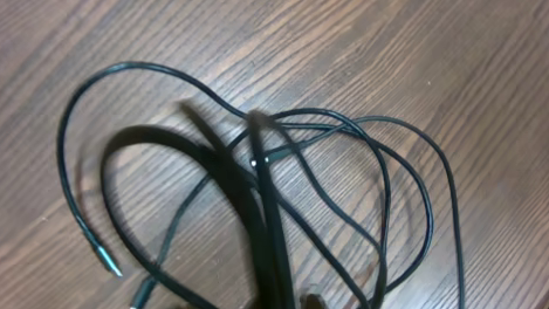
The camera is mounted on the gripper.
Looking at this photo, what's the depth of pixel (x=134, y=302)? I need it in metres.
0.294

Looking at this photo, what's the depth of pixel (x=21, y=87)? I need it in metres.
0.313

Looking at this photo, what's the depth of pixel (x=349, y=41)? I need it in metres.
0.347

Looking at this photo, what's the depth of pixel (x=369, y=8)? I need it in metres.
0.354

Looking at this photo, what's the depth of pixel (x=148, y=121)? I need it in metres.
0.318

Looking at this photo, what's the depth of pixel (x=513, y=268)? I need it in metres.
0.331

